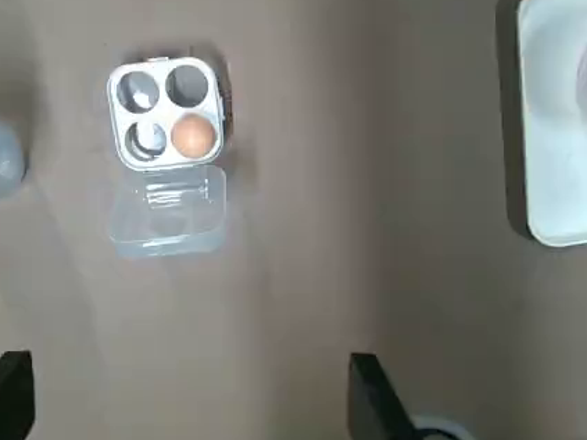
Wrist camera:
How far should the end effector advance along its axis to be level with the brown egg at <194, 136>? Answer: About 0.344 meters.
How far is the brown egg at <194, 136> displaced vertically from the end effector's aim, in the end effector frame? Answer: 0.053 meters up.
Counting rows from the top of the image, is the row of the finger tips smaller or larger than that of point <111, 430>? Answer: Smaller.
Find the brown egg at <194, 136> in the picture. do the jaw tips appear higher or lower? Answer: Lower.
